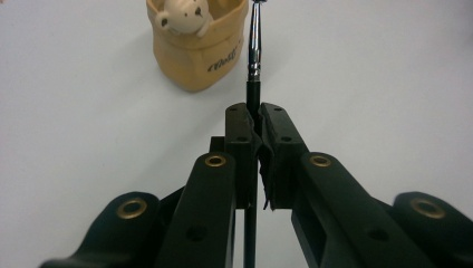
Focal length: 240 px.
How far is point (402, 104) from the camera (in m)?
0.247
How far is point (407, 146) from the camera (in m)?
0.232
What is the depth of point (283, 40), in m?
0.266
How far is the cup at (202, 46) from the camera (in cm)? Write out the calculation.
True size ≈ 7.6 cm
Opposite edges: (153, 46), (241, 46)
Apparent size = 241 - 153 = 88 px
Distance = focal length * true size / apparent size = 240 * 7.6 / 88 = 20.7 cm
